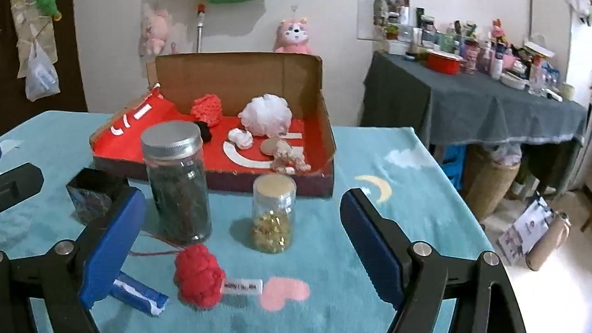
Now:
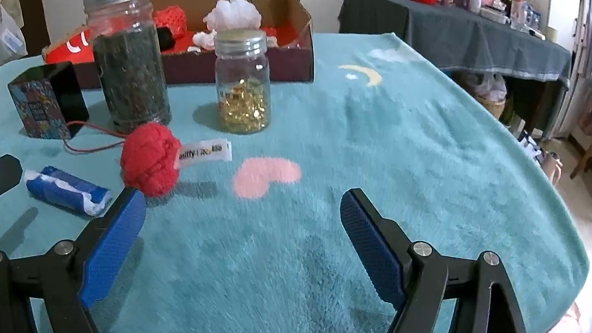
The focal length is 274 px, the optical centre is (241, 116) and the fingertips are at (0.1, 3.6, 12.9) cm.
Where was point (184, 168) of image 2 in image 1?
[227, 292]
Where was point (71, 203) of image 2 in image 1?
[139, 305]
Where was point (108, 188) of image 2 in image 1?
[168, 295]
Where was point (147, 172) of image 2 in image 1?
[200, 294]
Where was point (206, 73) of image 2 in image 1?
[241, 186]
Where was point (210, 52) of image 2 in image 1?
[246, 173]
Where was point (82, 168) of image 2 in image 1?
[142, 271]
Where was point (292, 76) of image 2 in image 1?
[314, 192]
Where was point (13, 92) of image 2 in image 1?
[70, 192]
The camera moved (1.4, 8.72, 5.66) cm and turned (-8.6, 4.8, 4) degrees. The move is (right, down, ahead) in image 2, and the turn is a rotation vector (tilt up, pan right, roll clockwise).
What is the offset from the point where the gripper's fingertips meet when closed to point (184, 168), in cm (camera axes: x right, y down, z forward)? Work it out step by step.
Same point in image 1: (227, 292)
Lens distortion: too large to triangulate
Estimated depth ≈ 19.0 cm
Right of the camera = (x − centre x) × depth / focal length = (184 − 241) × 19.0 / 274 = -4.0 cm
Down from the camera = (y − centre y) × depth / focal length = (168 − 116) × 19.0 / 274 = 3.6 cm
Offset = (right, down, depth) − fingertips = (-4.0, 3.6, 19.0) − (0.1, 3.6, 12.9) = (-4.1, 0.0, 6.1) cm
Is that point where the fingertips would close? no
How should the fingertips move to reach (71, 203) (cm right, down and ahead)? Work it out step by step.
Same point in image 1: (139, 305)
Lens distortion: too large to triangulate
Estimated depth ≈ 14.4 cm
Right of the camera ≈ -10.8 cm
Down from the camera ≈ 5.5 cm
Offset = (right, down, depth) − fingertips = (-10.8, 5.5, 14.4) − (0.1, 3.6, 12.9) = (-10.9, 1.9, 1.5) cm
Is that point where the fingertips would close? no
